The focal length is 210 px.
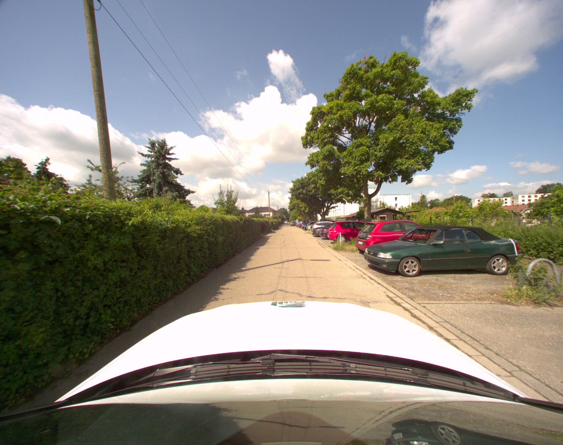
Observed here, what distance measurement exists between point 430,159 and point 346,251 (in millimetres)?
5157

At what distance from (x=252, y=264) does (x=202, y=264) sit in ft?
5.69

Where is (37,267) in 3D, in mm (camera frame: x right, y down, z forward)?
(-2481, 455, 2107)

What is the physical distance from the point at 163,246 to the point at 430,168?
29.6 feet

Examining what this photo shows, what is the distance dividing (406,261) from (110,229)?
6.62 m

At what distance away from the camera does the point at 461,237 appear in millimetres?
6243

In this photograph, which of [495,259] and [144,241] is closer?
[144,241]

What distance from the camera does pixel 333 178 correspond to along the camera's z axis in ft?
37.1

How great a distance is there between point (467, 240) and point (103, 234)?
8.29 m

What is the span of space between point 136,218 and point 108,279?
937 mm

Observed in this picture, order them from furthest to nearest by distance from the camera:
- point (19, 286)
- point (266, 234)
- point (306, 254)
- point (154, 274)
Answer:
point (266, 234) > point (306, 254) > point (154, 274) > point (19, 286)

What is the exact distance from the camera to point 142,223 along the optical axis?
345 centimetres

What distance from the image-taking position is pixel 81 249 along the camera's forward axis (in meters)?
2.66

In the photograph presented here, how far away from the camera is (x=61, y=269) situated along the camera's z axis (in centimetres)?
237

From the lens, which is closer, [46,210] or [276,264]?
[46,210]

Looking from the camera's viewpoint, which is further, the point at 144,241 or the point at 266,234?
the point at 266,234

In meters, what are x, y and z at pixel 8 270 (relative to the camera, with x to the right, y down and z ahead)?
(-2.44, 0.43, 1.86)

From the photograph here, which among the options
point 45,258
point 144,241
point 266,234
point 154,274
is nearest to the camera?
point 45,258

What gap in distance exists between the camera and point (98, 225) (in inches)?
111

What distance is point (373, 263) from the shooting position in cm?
634

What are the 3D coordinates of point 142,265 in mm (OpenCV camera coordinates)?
(-2517, 760, 3705)

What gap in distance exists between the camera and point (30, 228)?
2044mm

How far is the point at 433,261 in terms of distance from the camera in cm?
574
